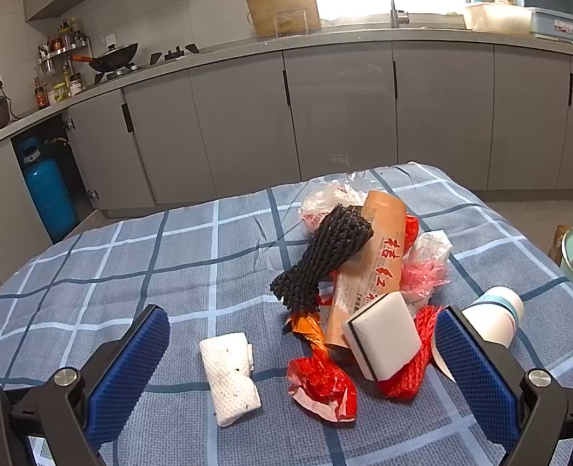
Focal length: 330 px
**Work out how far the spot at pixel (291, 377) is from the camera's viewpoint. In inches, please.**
10.0 in

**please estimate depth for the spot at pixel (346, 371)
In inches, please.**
11.4 in

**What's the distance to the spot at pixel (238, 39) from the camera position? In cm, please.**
161.7 cm

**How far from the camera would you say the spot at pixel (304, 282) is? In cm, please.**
31.0 cm

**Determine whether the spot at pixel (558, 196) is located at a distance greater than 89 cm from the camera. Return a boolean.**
true

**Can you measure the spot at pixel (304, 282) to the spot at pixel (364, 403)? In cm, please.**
12.6 cm

